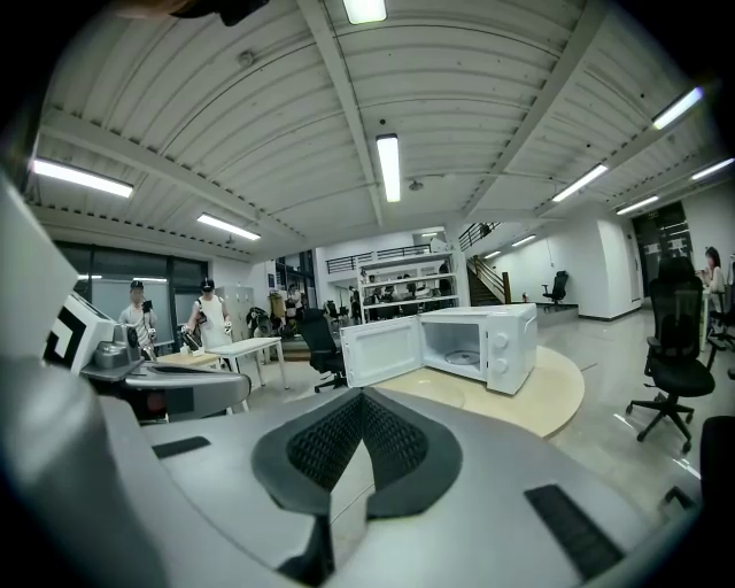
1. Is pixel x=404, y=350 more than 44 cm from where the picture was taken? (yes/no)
yes
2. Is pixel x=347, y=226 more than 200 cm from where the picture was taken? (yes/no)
yes
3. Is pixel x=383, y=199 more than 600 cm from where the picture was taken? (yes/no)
no
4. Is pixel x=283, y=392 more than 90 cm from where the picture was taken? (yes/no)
yes
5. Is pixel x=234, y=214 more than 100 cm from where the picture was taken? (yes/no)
yes
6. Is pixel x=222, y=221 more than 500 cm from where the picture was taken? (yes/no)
no
